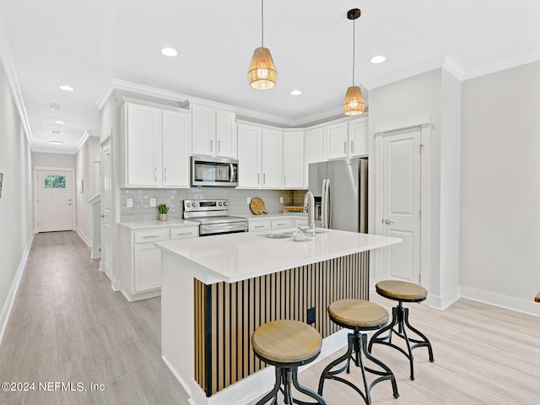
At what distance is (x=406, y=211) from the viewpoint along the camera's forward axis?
3514 millimetres

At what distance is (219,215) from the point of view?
480 cm

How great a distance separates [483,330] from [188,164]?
12.7 ft

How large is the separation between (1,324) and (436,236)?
4.41 m

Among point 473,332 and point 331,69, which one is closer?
point 473,332

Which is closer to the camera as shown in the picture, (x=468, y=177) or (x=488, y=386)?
(x=488, y=386)

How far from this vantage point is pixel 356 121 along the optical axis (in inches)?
169

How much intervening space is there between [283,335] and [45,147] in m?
10.1

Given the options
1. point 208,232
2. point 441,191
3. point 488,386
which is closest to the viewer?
point 488,386

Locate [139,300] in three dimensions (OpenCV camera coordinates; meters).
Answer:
(-1.58, 1.19, 3.54)

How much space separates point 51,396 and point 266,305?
147cm

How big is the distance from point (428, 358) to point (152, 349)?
7.29 ft

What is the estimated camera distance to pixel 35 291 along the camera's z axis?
3824 mm

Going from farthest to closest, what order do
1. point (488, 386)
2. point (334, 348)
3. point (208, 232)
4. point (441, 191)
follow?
1. point (208, 232)
2. point (441, 191)
3. point (334, 348)
4. point (488, 386)

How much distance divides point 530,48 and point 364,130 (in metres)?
1.85

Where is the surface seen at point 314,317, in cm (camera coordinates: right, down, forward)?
(35, 90, 229)

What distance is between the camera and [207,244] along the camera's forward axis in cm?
214

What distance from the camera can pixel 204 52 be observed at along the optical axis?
300 centimetres

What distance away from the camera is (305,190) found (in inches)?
221

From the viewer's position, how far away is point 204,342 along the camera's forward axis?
1705 mm

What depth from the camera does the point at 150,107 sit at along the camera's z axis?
378cm

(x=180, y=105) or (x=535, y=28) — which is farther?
(x=180, y=105)

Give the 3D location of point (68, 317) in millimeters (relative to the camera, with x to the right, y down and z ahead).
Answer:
(-2096, 1199, 3035)
